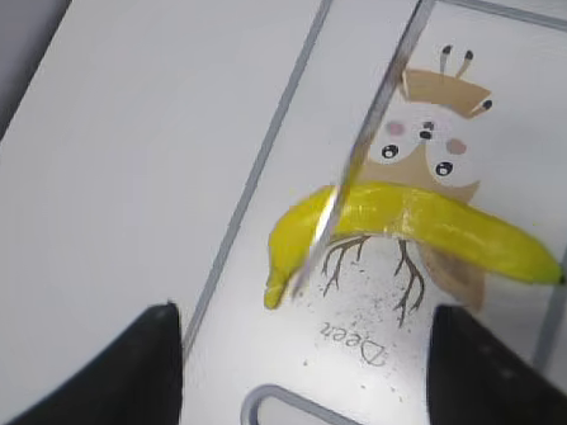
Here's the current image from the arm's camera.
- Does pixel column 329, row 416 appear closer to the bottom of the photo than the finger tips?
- yes
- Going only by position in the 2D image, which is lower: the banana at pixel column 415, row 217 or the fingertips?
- the fingertips
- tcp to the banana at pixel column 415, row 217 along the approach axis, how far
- 25.2 centimeters
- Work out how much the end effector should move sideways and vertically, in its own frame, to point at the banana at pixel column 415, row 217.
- right 7.2 centimeters; down 8.0 centimeters
